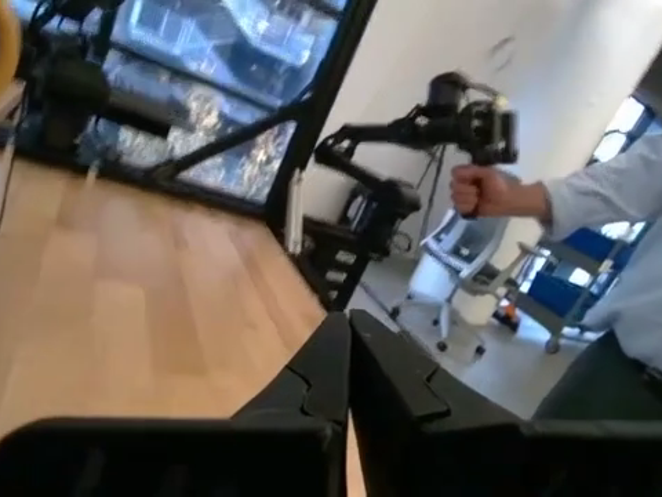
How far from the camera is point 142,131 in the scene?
68.4 cm

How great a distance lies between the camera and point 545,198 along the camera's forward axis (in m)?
0.651

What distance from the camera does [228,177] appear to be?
802mm

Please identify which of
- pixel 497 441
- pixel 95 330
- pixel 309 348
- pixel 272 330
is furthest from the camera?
pixel 272 330

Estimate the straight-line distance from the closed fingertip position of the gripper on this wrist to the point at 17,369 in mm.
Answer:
269

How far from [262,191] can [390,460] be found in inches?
30.42

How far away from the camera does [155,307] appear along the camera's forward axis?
0.407 m

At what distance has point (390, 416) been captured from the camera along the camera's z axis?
0.072m

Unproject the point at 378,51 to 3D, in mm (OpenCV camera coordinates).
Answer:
(248, -1044, 2399)

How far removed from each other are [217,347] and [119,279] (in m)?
0.122

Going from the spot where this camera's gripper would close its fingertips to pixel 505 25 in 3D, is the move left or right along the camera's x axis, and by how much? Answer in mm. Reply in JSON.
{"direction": "right", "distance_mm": 912}

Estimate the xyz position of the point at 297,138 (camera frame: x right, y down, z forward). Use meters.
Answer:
(-0.059, -0.185, 0.756)

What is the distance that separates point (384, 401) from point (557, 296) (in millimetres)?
4093

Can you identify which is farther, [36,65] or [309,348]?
[36,65]

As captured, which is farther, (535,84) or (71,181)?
(535,84)

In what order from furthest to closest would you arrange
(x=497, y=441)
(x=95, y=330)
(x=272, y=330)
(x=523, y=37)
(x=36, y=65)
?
(x=523, y=37) > (x=36, y=65) > (x=272, y=330) > (x=95, y=330) > (x=497, y=441)

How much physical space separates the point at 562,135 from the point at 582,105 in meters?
0.185

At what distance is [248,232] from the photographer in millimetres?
737

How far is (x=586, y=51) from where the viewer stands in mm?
2477

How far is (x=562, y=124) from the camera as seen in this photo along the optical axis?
2.616 m

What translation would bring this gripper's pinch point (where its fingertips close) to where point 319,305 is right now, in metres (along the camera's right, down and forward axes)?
(-0.019, 0.054, 0.471)

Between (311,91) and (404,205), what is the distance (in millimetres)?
264

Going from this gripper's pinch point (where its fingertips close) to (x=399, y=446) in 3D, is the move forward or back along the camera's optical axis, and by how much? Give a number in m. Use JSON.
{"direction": "back", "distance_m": 0.042}

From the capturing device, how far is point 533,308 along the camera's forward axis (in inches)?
149.37

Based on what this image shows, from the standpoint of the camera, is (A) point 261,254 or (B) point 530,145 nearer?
(A) point 261,254

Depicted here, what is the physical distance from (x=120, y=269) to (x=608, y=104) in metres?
2.896

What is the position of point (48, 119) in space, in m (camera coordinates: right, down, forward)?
(-0.406, -0.186, 0.615)
